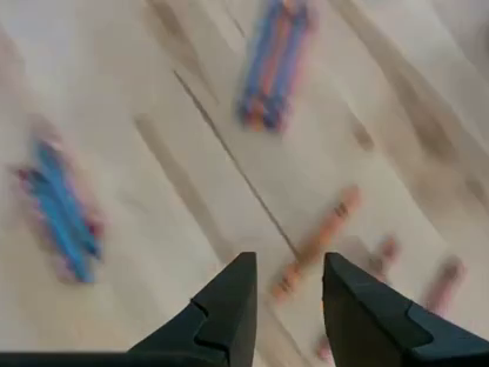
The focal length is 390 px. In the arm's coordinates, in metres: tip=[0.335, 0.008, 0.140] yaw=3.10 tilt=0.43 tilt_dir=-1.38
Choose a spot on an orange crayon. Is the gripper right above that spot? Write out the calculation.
Orange crayon: at (316, 241)
Going straight down, the gripper lands at: (300, 251)
Offset right in the picture ~ 0.011 m
Offset up in the picture ~ 0.006 m
Picture right, in the arm's axes = (cos(yaw), sin(yaw)) = (cos(3.10), sin(3.10)) = (-0.999, 0.042)
Picture up, in the arm's axes = (-sin(yaw), cos(yaw)) = (-0.042, -0.999)
Move = offset right * picture right + offset up * picture up = 0.011 * (-0.999, 0.042) + 0.006 * (-0.042, -0.999) = (-0.011, -0.006) m
Target = tip + move = (0.335, 0.008) + (-0.011, -0.006) = (0.324, 0.002) m
Distance to move = sqrt((-0.011)**2 + (-0.006)**2) = 0.013 m
Lined up (within 0.02 m)? 0.013 < 0.02, so yes
